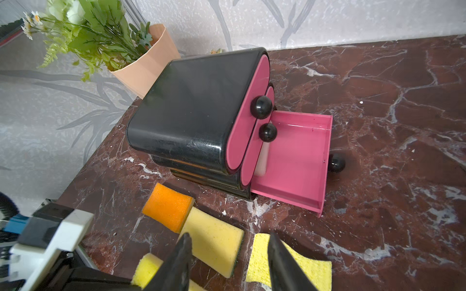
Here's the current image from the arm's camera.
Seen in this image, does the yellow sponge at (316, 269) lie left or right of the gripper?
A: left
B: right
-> B
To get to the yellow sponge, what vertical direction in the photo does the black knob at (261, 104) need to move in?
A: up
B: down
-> B
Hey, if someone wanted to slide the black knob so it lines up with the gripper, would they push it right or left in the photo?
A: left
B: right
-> A
